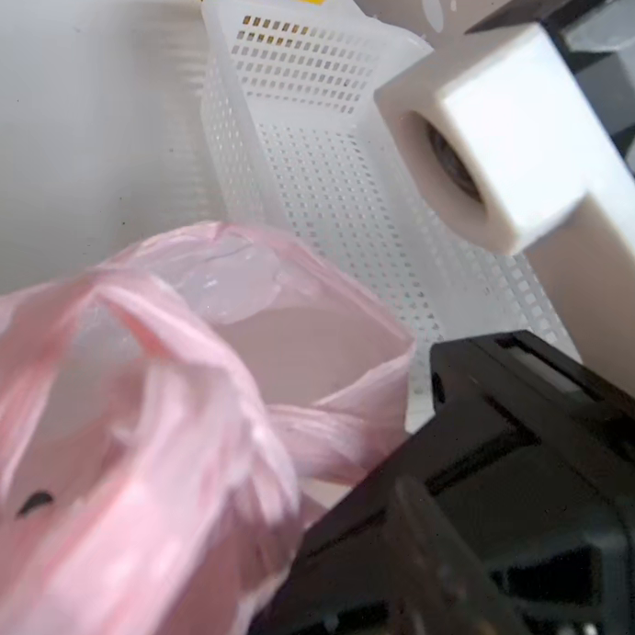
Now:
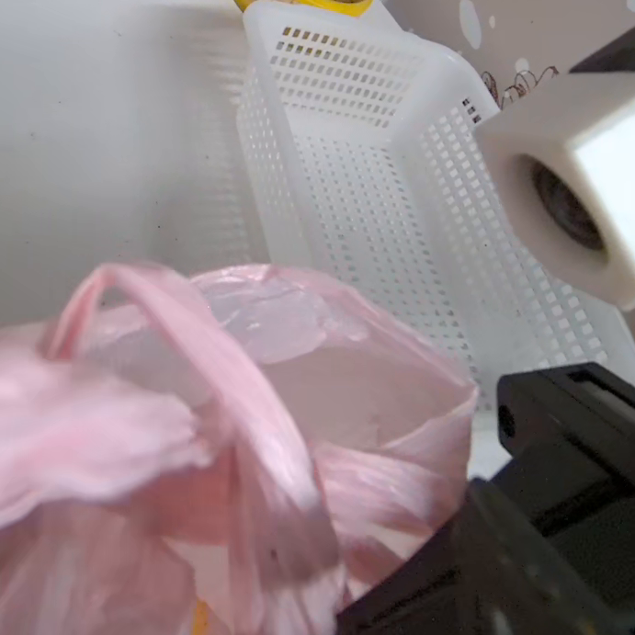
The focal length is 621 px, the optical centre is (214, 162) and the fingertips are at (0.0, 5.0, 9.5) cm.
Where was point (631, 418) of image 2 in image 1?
[548, 377]
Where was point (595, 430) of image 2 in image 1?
[509, 388]
